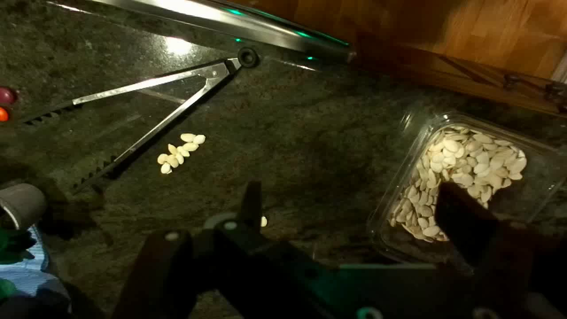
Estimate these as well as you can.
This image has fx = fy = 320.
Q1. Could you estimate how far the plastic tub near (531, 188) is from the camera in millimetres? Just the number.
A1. 349

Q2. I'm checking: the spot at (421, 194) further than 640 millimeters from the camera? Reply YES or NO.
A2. NO

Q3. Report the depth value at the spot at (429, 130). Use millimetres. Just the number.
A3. 348

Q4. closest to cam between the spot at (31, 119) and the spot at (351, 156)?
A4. spot at (351, 156)

